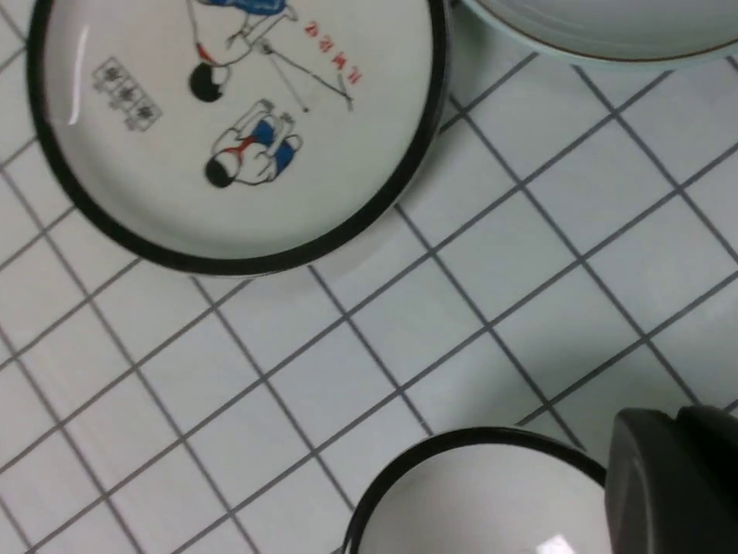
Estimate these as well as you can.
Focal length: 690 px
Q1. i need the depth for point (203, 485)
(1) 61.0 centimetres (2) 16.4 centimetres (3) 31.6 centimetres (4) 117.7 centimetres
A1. 3

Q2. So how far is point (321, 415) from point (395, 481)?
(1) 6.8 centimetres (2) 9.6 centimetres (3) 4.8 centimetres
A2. 1

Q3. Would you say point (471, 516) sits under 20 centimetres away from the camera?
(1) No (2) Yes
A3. 1

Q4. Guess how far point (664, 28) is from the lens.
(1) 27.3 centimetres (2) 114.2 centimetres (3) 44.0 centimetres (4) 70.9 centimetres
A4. 1

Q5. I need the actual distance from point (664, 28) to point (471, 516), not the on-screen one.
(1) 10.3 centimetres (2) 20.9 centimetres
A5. 2

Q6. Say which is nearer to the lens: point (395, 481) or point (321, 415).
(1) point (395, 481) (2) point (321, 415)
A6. 1

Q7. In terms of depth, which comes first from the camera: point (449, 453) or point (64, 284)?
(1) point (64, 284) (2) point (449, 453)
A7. 2

